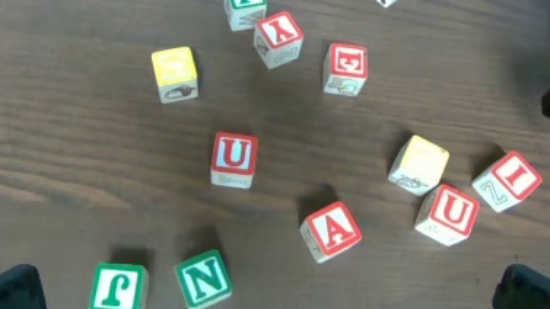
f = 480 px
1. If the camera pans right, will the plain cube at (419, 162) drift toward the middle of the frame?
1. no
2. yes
2.
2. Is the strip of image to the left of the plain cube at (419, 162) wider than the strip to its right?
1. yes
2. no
1.
